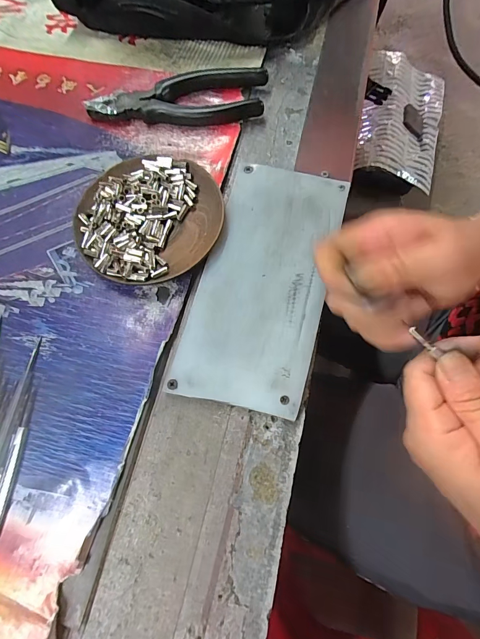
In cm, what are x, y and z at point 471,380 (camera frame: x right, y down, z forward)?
(12.7, 3.4, 19.0)

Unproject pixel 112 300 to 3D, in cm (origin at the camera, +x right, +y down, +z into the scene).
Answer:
(-9.9, -1.5, 26.9)

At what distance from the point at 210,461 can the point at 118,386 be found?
83 mm

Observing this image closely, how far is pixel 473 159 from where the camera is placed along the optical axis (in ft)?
3.47

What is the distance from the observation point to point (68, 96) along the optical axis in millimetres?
340

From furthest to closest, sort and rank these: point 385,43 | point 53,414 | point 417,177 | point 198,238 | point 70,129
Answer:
point 385,43
point 417,177
point 70,129
point 198,238
point 53,414

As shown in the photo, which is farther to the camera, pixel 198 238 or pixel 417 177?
pixel 417 177

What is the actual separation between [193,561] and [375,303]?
19.2cm

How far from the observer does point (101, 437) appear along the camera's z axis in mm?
235

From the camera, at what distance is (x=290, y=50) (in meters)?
0.35

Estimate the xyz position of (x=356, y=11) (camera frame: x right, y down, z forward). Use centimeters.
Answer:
(12.1, -31.9, 35.8)

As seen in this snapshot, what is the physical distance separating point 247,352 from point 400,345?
102mm

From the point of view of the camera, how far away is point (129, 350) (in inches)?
10.05

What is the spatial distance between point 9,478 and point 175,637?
142 mm

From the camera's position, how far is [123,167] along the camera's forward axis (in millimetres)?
292

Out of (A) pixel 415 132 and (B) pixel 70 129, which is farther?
(A) pixel 415 132

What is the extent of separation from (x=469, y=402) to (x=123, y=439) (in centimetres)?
21.1

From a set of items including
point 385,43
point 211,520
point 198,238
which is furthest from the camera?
point 385,43

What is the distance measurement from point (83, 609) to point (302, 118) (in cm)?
40.6

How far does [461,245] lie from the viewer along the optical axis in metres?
0.20

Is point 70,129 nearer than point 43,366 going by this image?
No

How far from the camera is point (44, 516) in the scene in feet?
0.72

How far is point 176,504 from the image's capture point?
0.22 m
